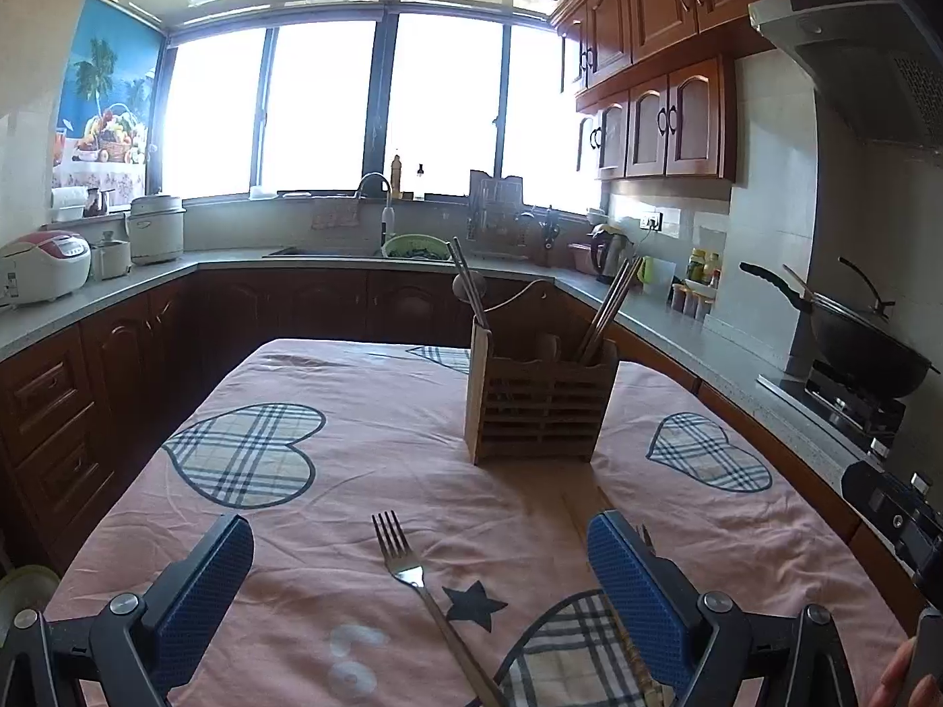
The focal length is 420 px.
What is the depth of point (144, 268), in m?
1.472
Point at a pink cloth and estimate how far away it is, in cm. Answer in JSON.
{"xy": [321, 691], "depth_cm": 21.5}
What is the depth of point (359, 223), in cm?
203.7
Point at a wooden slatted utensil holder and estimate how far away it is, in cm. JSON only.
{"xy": [531, 400], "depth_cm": 45.2}
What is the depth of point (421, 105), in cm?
177.0
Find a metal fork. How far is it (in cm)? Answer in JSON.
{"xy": [404, 564], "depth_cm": 33.2}
